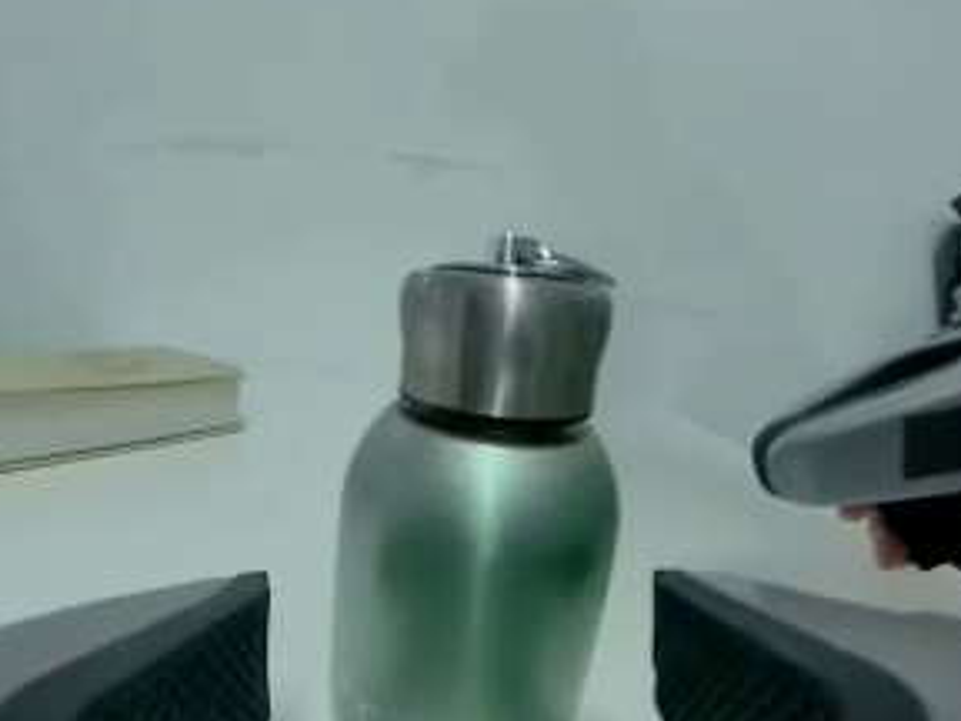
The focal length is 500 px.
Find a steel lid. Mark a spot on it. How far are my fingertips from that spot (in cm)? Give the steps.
Where the fingertips would meet: at (507, 564), depth ≈ 11.0 cm
Steel lid: at (512, 335), depth ≈ 10.4 cm
Ahead = object depth - fingertip depth = 10.4 - 11.0 = -0.6 cm
Right of the fingertips ≈ 0.0 cm
Down from the fingertips ≈ -5.3 cm
Straight-line distance = √(ahead² + right² + down²) = √((-0.6)² + 0.0² + (-5.3)²) = 5.3 cm
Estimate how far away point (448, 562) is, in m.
0.101
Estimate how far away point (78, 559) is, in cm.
17.9
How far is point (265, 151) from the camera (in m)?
0.625
